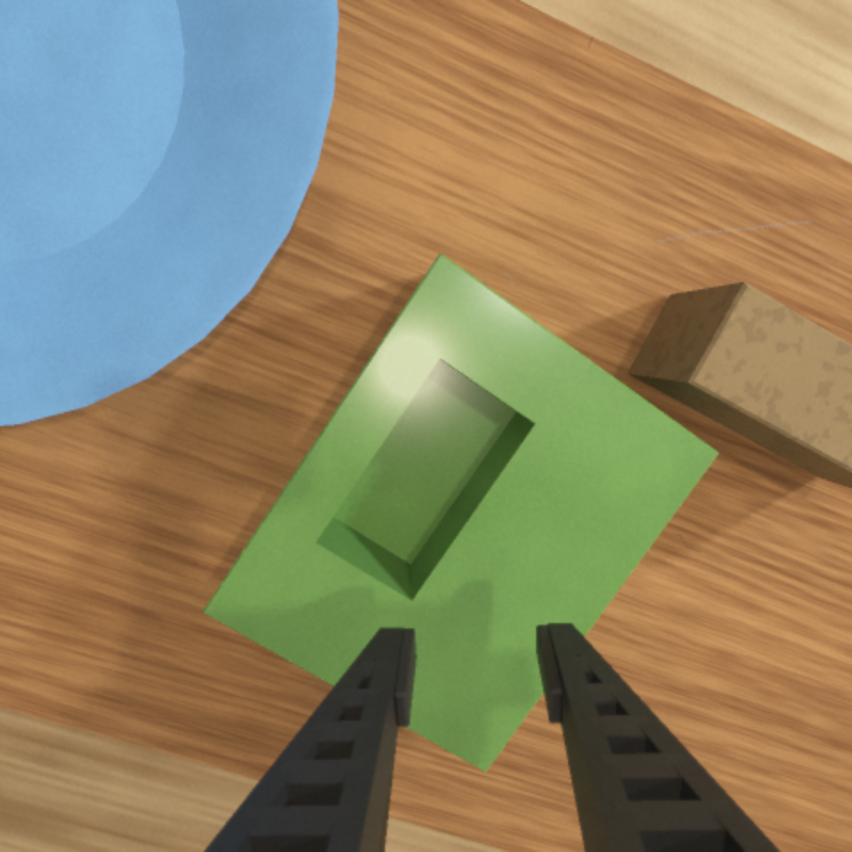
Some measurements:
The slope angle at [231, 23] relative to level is 26°.
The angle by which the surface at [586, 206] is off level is 0°.
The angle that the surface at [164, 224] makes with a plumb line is 67°.
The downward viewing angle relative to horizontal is 81°.
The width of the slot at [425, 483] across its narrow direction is 1.1 inches.
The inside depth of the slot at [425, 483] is 0.9 inches.
